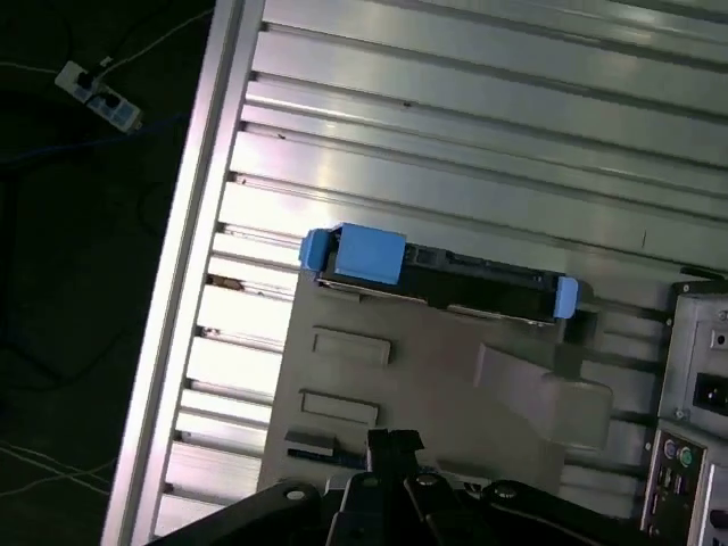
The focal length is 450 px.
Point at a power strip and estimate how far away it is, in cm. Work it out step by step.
Pixel: (125, 116)
Edges: (62, 71), (139, 126)
Apparent size = sqrt((139 - 62)^2 + (126 - 71)^2) = 95 px
Actual size ≈ 23.0 cm
Depth = focal length * actual size / apparent size = 450 * 23.0 / 95 = 108.9 cm
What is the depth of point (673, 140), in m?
0.339
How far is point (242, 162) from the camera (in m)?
0.340
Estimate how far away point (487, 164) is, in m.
0.339
